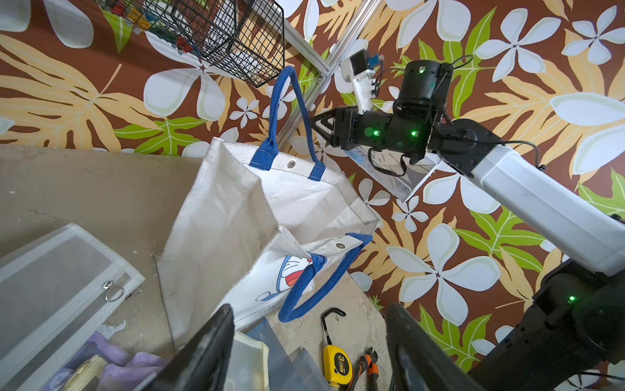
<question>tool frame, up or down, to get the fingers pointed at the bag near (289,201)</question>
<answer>down</answer>
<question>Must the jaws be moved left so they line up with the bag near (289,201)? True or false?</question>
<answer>true</answer>
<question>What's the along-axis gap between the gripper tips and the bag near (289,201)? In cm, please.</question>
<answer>about 32.7 centimetres</answer>
